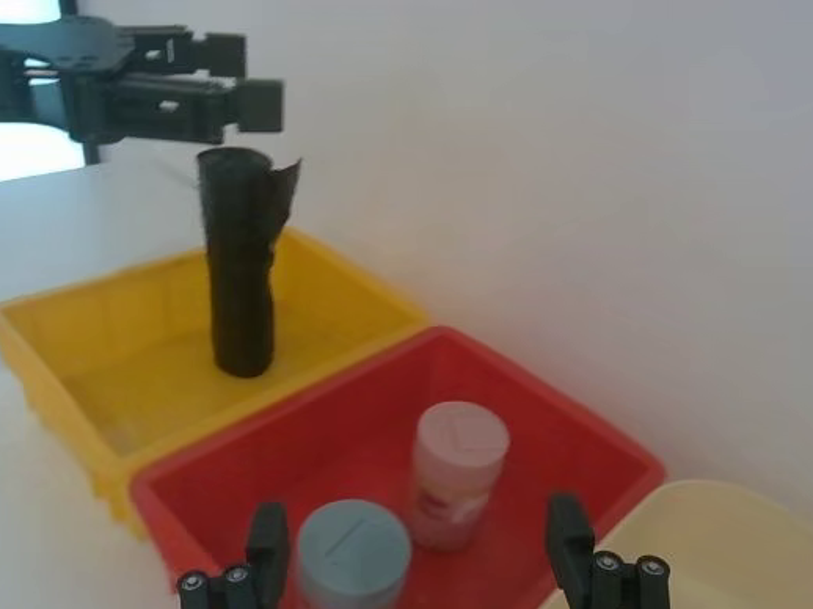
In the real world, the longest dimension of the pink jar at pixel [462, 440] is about 0.089 m.
